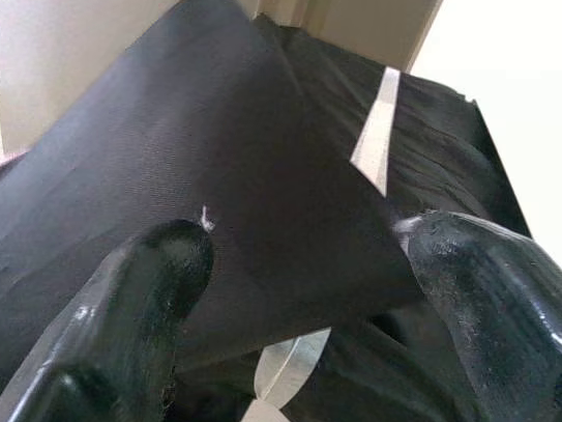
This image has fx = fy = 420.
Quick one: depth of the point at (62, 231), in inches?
5.6 in.
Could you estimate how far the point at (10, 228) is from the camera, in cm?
15.7 cm.
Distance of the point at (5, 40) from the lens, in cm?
84.4 cm.
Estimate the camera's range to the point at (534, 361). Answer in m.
0.062 m.
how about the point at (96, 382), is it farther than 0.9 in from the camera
Yep.
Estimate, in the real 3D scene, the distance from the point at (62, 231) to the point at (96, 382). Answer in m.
0.099 m.
